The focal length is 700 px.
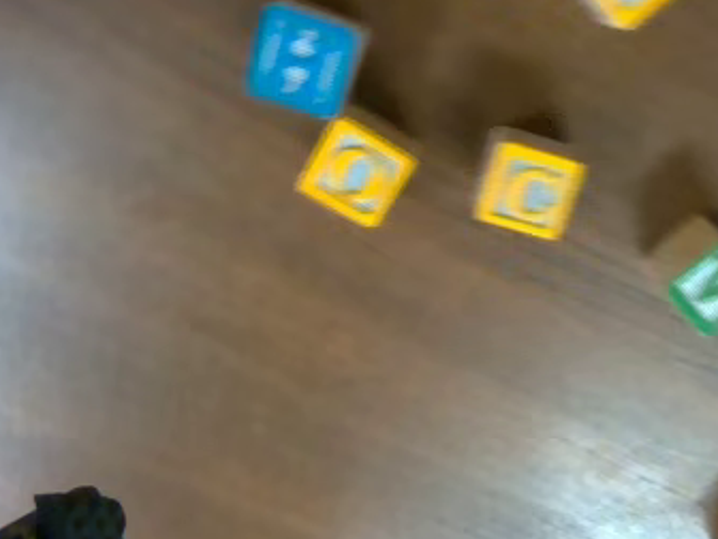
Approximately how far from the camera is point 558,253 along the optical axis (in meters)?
0.28

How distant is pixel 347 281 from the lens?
29.6 centimetres

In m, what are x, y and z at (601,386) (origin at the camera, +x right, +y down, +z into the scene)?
(0.109, 0.053, 0.300)

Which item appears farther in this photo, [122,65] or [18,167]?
[18,167]

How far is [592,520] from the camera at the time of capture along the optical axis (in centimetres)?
33.0

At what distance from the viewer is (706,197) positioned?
0.26 meters

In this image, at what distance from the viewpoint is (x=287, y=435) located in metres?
0.33

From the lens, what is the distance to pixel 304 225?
0.29m

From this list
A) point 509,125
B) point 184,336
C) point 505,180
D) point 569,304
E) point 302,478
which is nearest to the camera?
point 505,180

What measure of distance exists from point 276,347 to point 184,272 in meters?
0.05

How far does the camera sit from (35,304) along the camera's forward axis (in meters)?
0.32

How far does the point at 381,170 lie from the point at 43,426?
0.699 feet

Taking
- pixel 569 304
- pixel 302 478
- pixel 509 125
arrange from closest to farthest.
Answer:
pixel 509 125
pixel 569 304
pixel 302 478

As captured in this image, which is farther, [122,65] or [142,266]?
[142,266]

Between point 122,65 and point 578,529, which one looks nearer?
point 122,65

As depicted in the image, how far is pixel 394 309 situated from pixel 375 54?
0.342 feet

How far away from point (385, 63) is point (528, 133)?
0.06m

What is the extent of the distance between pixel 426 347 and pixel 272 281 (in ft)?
0.23

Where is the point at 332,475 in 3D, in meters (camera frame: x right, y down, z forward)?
(-0.012, 0.099, 0.337)

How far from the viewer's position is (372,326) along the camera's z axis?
0.30 m

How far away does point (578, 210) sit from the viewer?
0.27m

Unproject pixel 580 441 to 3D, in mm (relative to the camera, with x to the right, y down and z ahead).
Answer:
(103, 81, 312)
